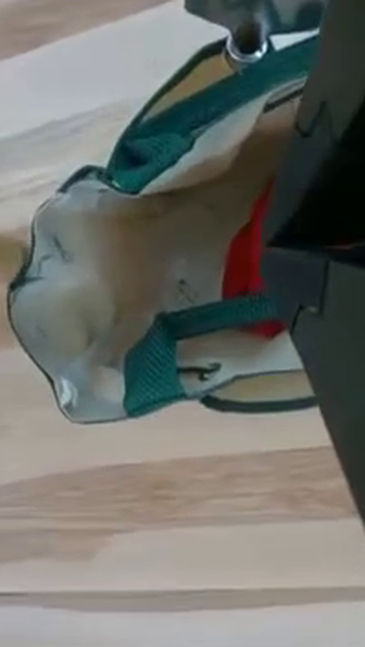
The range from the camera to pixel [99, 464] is 387mm.
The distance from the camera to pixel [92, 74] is 336mm.
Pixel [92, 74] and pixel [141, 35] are 36mm apart.
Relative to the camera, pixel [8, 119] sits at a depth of 356mm.
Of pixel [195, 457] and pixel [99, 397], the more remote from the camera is pixel [195, 457].
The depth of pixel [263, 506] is 361mm.
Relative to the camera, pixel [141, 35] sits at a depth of 324mm.
